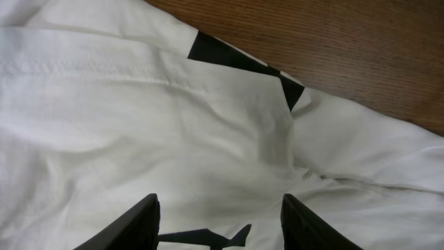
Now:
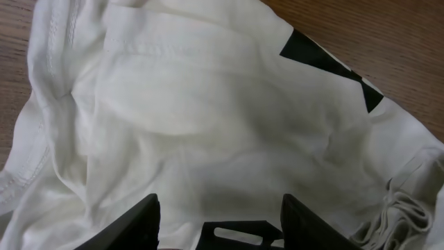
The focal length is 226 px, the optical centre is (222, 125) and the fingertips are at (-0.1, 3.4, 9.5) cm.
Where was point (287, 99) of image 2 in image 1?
[200, 102]
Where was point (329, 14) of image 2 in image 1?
[241, 13]
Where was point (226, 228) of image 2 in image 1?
[170, 241]
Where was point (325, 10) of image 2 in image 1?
[235, 10]
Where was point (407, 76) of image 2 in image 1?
[334, 64]
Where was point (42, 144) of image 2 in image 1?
out of view
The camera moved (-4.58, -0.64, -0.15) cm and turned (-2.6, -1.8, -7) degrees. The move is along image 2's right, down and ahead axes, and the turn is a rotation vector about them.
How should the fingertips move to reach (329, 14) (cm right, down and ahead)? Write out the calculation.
Match in image 1: (241, 13)
Lens distortion: small
Corrected for the turn = (241, 13) rotated by (2.6, 1.8, 7) degrees = (263, 3)
Shift in x = 263 - 329 = -66 px
Pixels from centre = 263 - 222 = 41 px
Depth = (focal length · move right - pixels from centre · move ahead) / shift = (226 · (-4.58) - 41 · (-0.15)) / (-66) = (-1035.08 - (-6.15)) / (-66) = -1028.93 / (-66) = 15.6 cm
Right of the camera ≈ 7.5 cm
Down from the camera ≈ -7.8 cm
From the fingertips = (right, down, depth) - fingertips = (7.5, -7.8, 15.6) - (-0.1, 3.4, 9.5) = (7.6, -11.2, 6.1) cm
Is that point where the fingertips would close? no
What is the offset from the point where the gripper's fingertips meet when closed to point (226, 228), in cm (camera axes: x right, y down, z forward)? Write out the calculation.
Match in image 1: (170, 241)
Lens distortion: small
Corrected for the turn = (170, 241) rotated by (2.6, 1.8, 7) degrees = (166, 221)
Shift in x = 166 - 226 = -60 px
Pixels from centre = 166 - 222 = -56 px
Depth = (focal length · move right - pixels from centre · move ahead) / shift = (226 · (-4.58) - (-56) · (-0.15)) / (-60) = (-1035.08 - 8.4) / (-60) = -1043.48 / (-60) = 17.4 cm
Right of the camera = (x - centre x) · depth / focal length = (226 - 222) · 17.4 / 226 = 0.3 cm
Down from the camera = (y - centre y) · depth / focal length = (228 - 125) · 17.4 / 226 = 7.9 cm
From the fingertips = (right, down, depth) - fingertips = (0.3, 7.9, 17.4) - (-0.1, 3.4, 9.5) = (0.4, 4.5, 7.9) cm
Is that point where the fingertips would close? no
